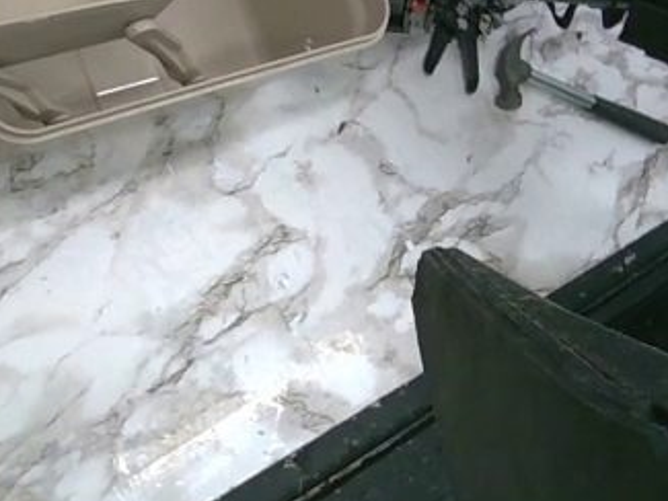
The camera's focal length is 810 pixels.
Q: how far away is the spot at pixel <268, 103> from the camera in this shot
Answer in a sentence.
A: I'd say 0.487 m.
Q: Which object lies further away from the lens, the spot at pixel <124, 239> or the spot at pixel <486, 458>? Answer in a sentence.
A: The spot at pixel <124, 239> is further away.
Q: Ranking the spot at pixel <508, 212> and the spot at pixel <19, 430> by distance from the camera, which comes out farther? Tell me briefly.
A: the spot at pixel <508, 212>
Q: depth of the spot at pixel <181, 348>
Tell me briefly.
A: 0.437 m, roughly.
